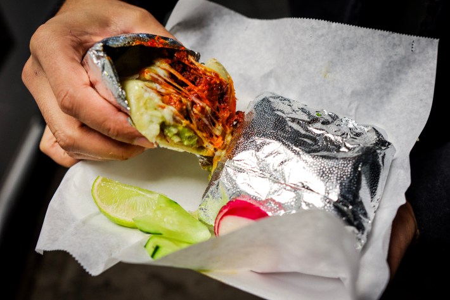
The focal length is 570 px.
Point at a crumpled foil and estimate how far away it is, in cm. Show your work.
Pixel: (303, 165)
Edges: (221, 159), (386, 170)
Size in pixels = sqrt((386 - 221)^2 + (170 - 159)^2) = 165 px
Physical size ≈ 10.7 cm
Depth = focal length * physical size / size in pixels = 570 * 10.7 / 165 = 37.0 cm
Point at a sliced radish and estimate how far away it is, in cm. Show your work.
Pixel: (237, 215)
Edges: (214, 225), (259, 207)
Size in pixels = sqrt((259 - 214)^2 + (225 - 207)^2) = 48 px
Physical size ≈ 3.1 cm
Depth = focal length * physical size / size in pixels = 570 * 3.1 / 48 = 36.8 cm
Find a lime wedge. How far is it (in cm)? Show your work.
Pixel: (125, 201)
Edges: (92, 195), (177, 204)
Size in pixels = sqrt((177 - 92)^2 + (204 - 195)^2) = 85 px
Physical size ≈ 5.9 cm
Depth = focal length * physical size / size in pixels = 570 * 5.9 / 85 = 39.6 cm
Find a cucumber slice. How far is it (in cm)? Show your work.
Pixel: (173, 224)
Edges: (134, 217), (210, 233)
Size in pixels = sqrt((210 - 134)^2 + (233 - 217)^2) = 78 px
Physical size ≈ 5.1 cm
Depth = focal length * physical size / size in pixels = 570 * 5.1 / 78 = 37.3 cm
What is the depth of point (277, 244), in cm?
33.4
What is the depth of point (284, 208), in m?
0.36
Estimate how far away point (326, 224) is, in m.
0.32
